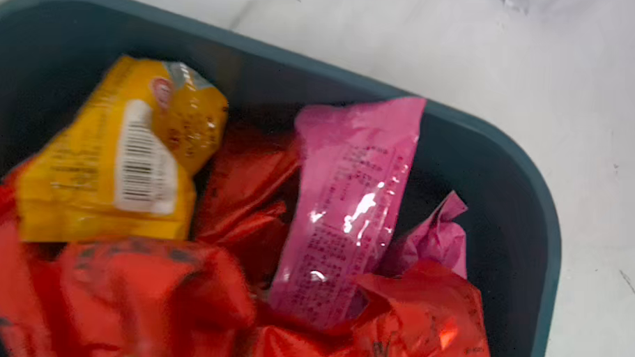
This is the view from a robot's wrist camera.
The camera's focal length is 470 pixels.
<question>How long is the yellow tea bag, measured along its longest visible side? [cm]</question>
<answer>6.7</answer>
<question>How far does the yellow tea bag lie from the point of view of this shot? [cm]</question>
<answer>15.7</answer>
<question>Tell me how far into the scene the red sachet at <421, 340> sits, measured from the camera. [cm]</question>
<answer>14.7</answer>
